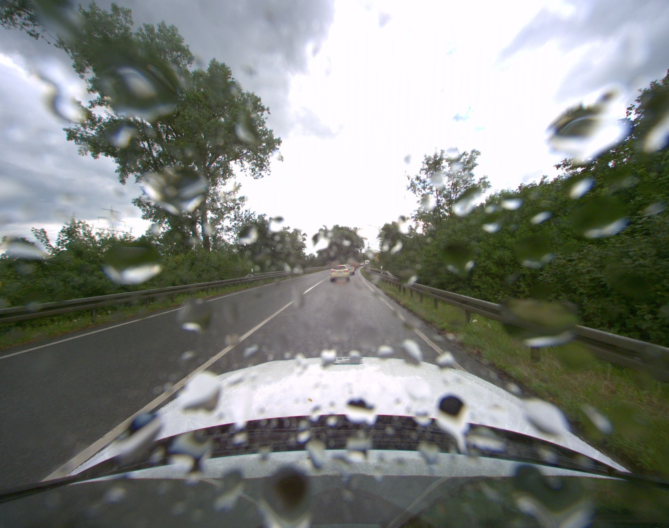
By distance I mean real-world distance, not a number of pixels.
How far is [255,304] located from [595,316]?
30.9 ft

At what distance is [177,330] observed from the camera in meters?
6.04

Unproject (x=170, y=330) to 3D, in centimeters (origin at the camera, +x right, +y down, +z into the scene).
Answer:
(-409, 164, 609)

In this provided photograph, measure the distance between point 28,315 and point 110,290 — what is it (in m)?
3.07

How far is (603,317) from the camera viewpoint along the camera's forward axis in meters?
4.22

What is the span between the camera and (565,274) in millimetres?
5235

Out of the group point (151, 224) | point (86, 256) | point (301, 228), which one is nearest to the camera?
point (86, 256)

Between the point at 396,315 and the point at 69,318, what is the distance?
974 cm

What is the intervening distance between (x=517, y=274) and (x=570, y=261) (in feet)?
6.85

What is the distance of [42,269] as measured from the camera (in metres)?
7.97

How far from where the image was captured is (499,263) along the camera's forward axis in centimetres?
793

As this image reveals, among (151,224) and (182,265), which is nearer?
(182,265)

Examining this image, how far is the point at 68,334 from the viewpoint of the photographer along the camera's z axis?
5.76 m

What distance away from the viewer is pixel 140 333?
5712 millimetres

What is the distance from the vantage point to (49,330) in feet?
19.9

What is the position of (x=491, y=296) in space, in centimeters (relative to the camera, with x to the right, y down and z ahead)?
(429, 95, 707)

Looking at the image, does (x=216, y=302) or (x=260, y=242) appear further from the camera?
(x=260, y=242)

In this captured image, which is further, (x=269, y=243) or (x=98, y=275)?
(x=269, y=243)

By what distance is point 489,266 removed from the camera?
763 centimetres

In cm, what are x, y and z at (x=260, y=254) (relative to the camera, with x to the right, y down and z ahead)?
(-1010, -100, 3210)

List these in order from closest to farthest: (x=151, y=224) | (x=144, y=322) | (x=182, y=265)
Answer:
(x=144, y=322) < (x=182, y=265) < (x=151, y=224)

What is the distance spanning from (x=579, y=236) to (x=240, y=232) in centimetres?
3403

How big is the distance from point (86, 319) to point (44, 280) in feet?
11.7
